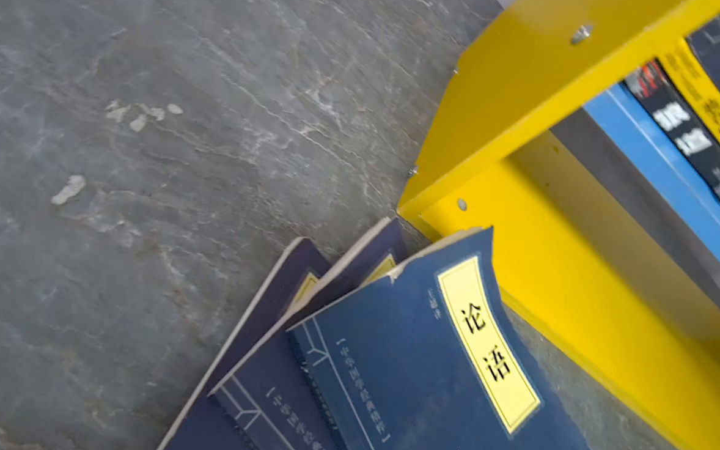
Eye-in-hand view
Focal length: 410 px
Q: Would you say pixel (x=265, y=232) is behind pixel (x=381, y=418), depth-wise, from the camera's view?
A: yes
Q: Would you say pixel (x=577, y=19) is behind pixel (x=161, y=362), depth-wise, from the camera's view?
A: yes
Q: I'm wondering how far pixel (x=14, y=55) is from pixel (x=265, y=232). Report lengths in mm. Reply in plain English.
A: Somewhere around 140 millimeters.
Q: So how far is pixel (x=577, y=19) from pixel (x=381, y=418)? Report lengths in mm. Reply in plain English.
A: Around 213 millimeters, point to point.
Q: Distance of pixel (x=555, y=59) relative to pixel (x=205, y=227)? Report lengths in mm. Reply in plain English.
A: The distance is about 199 millimeters.
